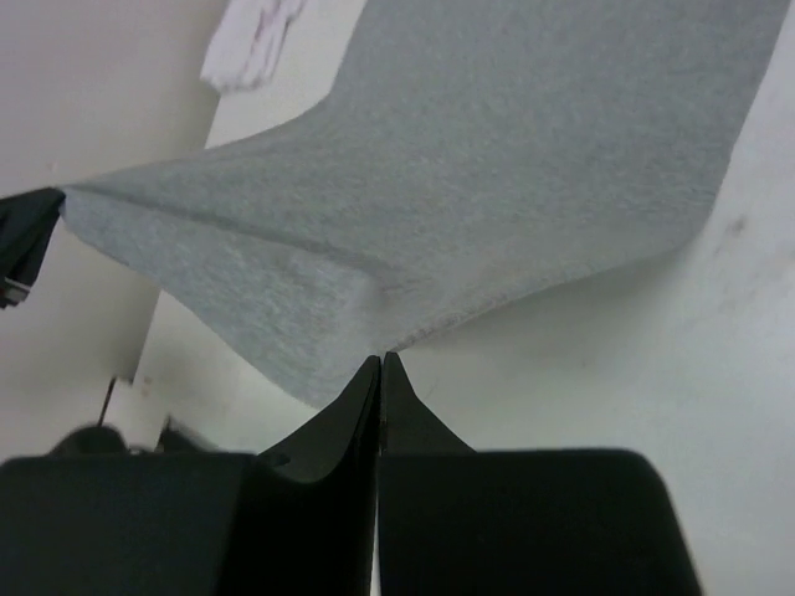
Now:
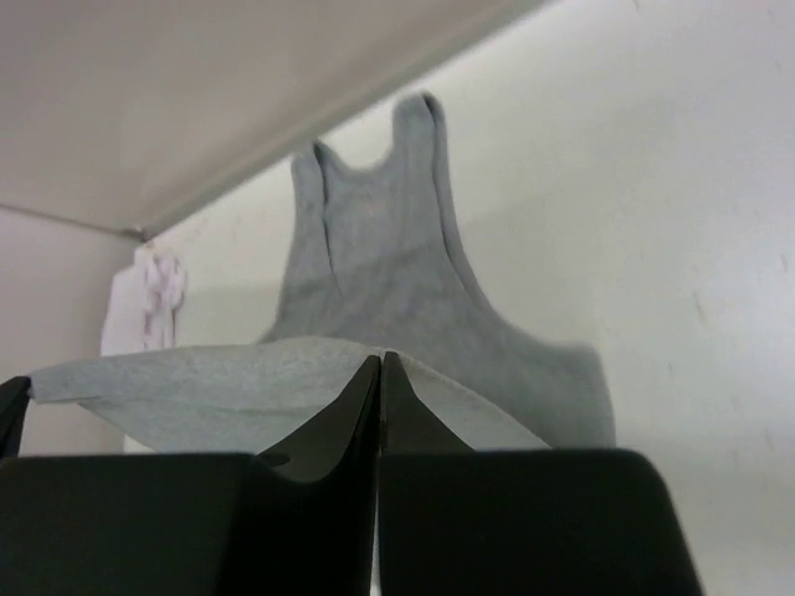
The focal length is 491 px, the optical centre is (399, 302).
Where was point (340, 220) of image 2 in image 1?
out of view
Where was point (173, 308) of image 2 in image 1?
[289, 16]
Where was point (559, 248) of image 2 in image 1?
out of view
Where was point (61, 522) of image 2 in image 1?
on the gripper
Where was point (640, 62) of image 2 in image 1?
out of view
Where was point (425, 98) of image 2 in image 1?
out of view
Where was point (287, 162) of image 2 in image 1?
out of view
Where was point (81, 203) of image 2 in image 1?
out of view
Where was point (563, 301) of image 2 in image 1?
out of view
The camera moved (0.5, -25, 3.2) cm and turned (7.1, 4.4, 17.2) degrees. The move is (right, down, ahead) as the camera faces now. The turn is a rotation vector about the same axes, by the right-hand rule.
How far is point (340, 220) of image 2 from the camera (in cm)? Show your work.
In image 1: out of view, so can't triangulate
Estimated depth: about 47.5 cm
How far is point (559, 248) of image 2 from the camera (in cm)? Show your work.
In image 1: out of view, so can't triangulate
Estimated depth: about 33.1 cm
